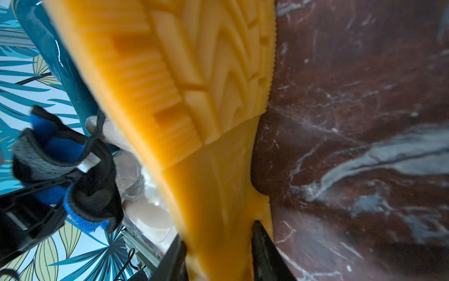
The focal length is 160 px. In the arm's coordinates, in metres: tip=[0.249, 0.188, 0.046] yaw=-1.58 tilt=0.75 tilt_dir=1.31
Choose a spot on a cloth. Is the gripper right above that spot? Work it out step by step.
Cloth: at (60, 148)
Spot straight below the gripper: (255, 197)
Offset right in the picture ≈ -0.234 m
Offset up in the picture ≈ 0.005 m
Picture right, in the arm's axes = (cos(yaw), sin(yaw)) = (cos(-1.58), sin(-1.58)) = (-0.009, -1.000)
Picture up, in the arm's axes = (-sin(yaw), cos(yaw)) = (1.000, -0.009)
Move = offset right × picture right + offset up × picture up = -0.234 × (-0.009, -1.000) + 0.005 × (1.000, -0.009) = (0.007, 0.234) m
Goal = tip + move = (0.249, 0.188) + (0.007, 0.234) = (0.256, 0.422) m
Distance to move = √(0.007² + 0.234²) = 0.234 m
Lined up (within 0.02 m)? 0.234 ≥ 0.02, so no
